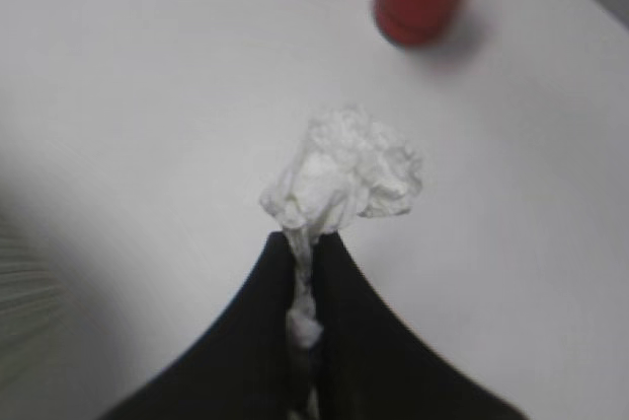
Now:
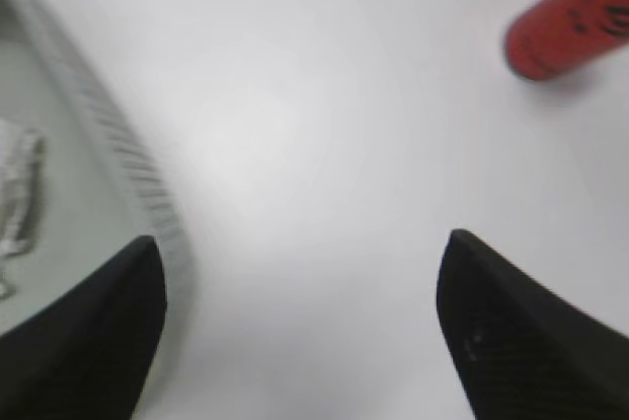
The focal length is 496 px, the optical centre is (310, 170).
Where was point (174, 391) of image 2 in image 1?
out of view
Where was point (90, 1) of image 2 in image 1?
out of view
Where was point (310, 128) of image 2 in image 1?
[183, 136]
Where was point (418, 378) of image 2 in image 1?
hidden
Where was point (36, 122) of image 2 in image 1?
out of view
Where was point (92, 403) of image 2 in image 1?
on the gripper
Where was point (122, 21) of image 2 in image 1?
out of view
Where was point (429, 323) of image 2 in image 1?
hidden
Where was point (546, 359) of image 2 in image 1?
on the gripper
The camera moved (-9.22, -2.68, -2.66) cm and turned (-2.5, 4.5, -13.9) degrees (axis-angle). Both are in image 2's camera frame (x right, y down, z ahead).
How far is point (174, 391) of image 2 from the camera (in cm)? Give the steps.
Same point in image 1: out of view, so can't triangulate
Estimated depth: about 29.8 cm
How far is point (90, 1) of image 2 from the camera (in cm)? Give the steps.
Same point in image 1: out of view, so can't triangulate
Estimated depth: about 32.1 cm
